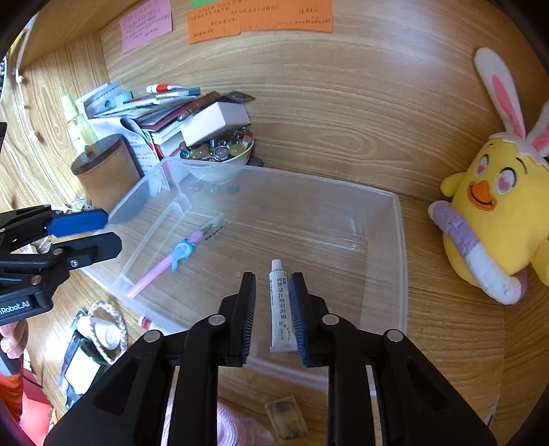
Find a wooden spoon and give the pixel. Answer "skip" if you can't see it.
skip
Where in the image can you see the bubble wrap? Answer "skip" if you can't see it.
skip
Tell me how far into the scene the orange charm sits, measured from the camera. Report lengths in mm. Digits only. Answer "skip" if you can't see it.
skip
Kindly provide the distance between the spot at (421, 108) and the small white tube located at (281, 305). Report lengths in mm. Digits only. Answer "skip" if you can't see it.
270
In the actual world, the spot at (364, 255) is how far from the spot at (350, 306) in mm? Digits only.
60
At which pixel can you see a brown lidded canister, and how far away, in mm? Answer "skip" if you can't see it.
(106, 172), 202 millimetres
